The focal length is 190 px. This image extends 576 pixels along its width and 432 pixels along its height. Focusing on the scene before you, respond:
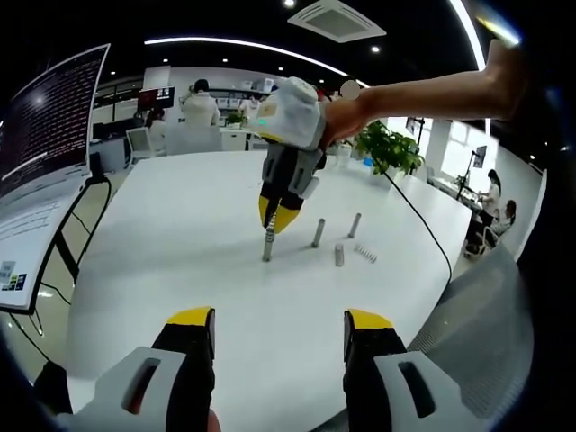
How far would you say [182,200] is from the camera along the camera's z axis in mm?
462

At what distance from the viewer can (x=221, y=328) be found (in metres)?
0.196

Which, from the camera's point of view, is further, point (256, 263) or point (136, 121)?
point (136, 121)

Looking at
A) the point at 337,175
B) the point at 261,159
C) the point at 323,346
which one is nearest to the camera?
the point at 323,346

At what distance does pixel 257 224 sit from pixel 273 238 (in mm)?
129

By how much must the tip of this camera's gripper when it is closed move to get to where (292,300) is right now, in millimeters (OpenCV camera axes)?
(9, 48, 136)

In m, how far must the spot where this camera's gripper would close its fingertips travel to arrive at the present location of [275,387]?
0.114

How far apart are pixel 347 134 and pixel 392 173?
757 millimetres

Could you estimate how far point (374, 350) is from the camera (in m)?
0.062

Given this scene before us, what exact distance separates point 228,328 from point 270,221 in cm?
16.8

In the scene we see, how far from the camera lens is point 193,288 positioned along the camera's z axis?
23.8 cm

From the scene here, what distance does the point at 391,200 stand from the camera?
0.723 metres

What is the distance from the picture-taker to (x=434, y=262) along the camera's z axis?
368 mm

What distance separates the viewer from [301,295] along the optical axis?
0.858 feet

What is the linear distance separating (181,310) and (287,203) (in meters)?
0.202

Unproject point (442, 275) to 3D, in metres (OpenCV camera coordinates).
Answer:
(0.376, 0.123, 0.323)

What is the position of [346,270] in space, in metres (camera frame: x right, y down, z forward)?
(0.110, 0.082, 0.319)

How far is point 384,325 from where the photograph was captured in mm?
79

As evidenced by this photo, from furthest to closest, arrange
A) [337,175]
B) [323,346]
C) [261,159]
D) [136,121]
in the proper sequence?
[136,121]
[261,159]
[337,175]
[323,346]

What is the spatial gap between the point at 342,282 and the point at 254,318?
0.509 ft

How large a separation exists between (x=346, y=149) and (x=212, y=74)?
532.5 cm

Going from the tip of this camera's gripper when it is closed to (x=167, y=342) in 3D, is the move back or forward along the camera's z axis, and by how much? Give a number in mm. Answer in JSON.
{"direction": "back", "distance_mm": 57}

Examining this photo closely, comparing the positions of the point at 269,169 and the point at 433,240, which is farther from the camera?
the point at 433,240

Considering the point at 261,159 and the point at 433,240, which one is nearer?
the point at 433,240

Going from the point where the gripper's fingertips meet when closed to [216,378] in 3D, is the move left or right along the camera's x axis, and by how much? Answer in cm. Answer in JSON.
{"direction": "left", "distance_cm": 7.4}

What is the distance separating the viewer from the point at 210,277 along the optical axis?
0.863 ft

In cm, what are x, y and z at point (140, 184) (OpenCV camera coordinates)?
(-50.9, -14.3, 52.7)
